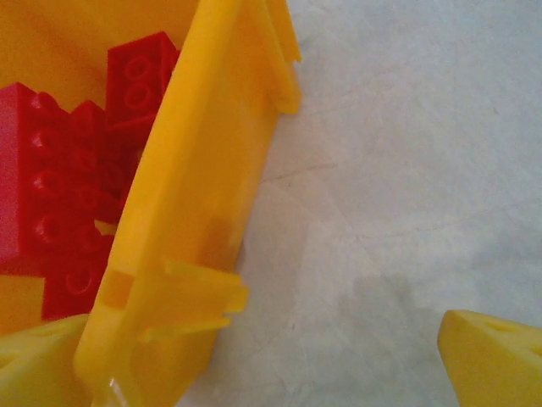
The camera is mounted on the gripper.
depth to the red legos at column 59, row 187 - 11.0 centimeters
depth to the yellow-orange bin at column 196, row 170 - 9.3 centimeters
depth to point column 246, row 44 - 10.5 centimeters
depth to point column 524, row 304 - 11.2 centimeters
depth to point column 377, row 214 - 13.4 centimeters
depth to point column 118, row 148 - 15.8 centimeters
